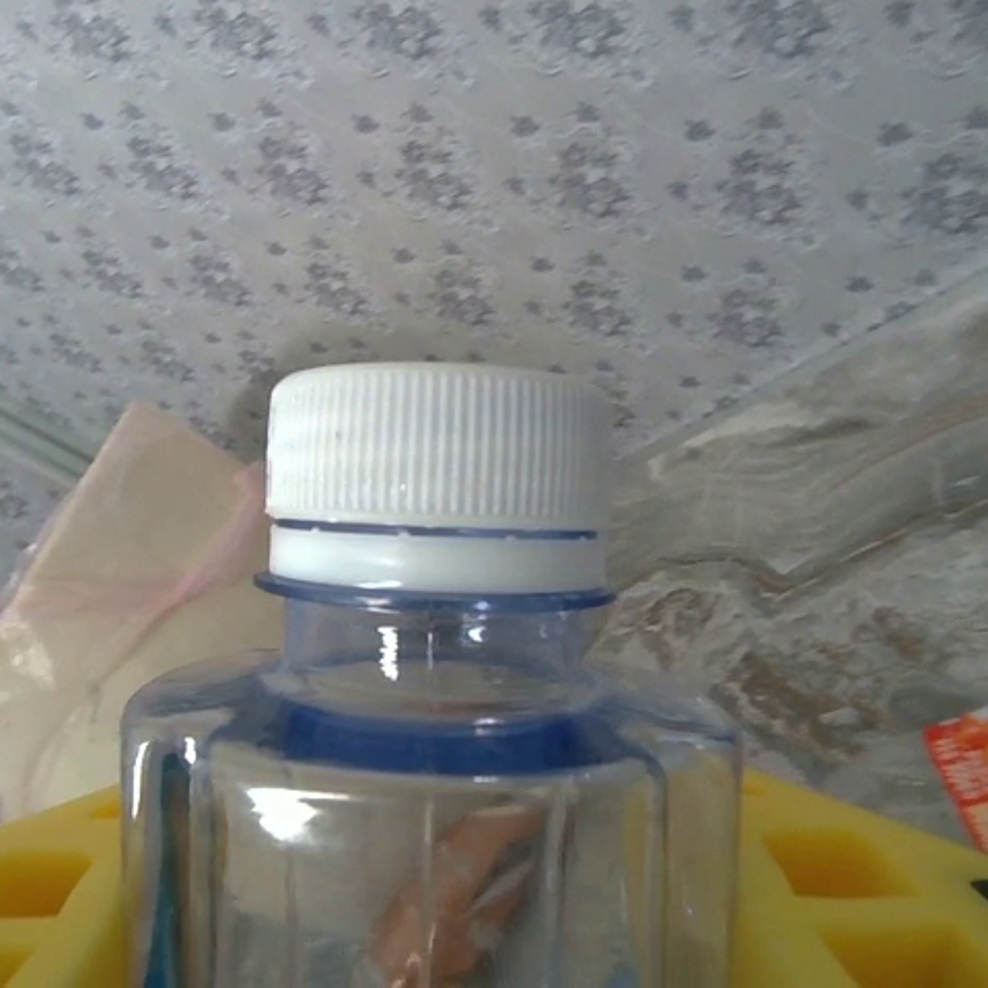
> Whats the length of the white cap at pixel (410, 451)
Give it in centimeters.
3.3 centimetres.
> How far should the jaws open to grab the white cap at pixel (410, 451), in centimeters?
2.0 centimetres.
